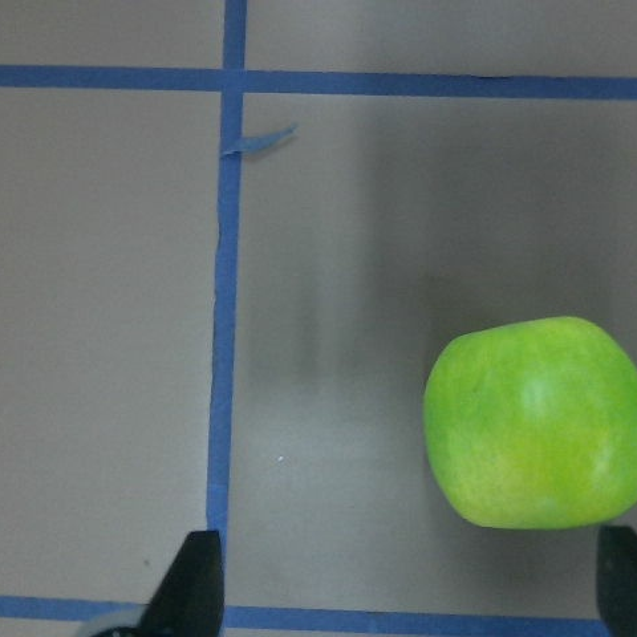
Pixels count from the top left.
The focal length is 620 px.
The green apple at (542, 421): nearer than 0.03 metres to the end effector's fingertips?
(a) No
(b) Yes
(a) No
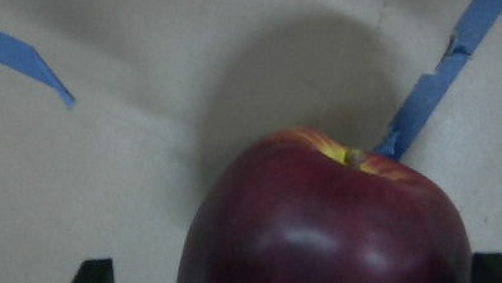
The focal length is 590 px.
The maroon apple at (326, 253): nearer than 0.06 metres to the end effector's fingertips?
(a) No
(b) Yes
(b) Yes
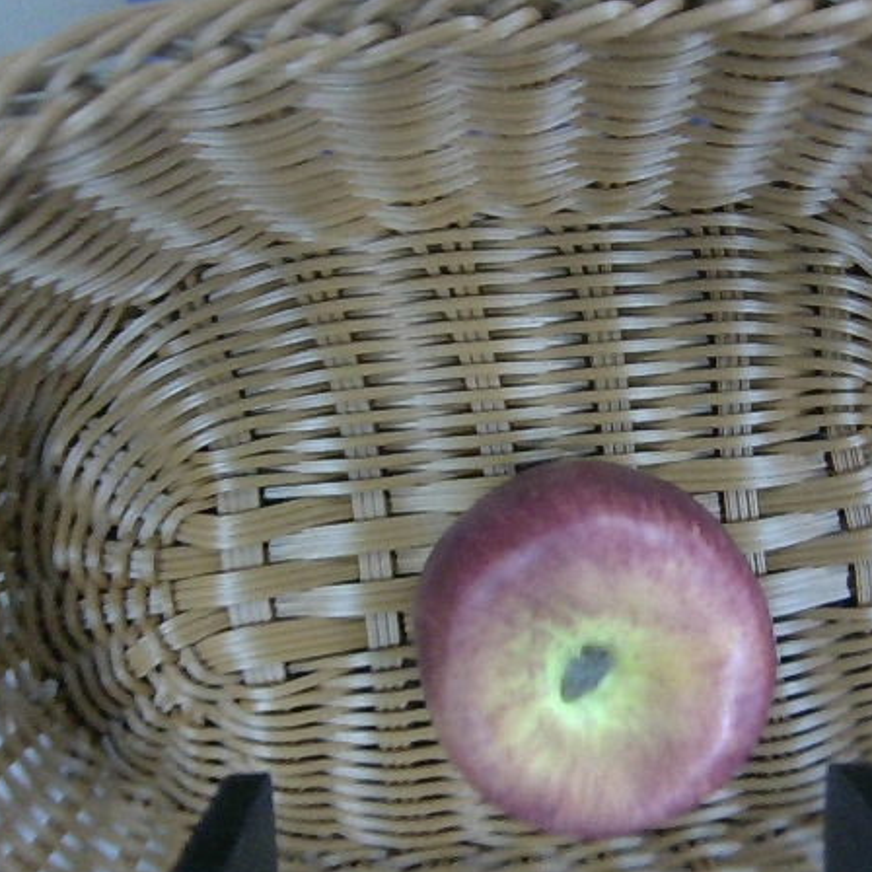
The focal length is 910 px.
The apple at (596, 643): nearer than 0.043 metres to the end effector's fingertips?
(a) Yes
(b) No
(a) Yes
